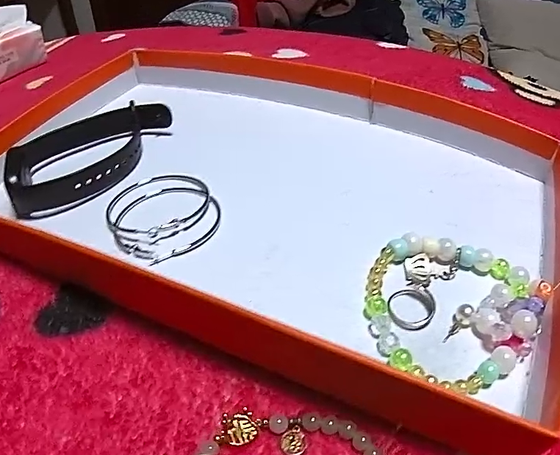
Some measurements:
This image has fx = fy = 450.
**Question:** In this picture, how far from the camera is the orange tray at pixel (245, 328)? Roughly is fine. Say it as you would aloud. It may not be in the frame, in which case answer "skip".
**Answer:** thirteen centimetres

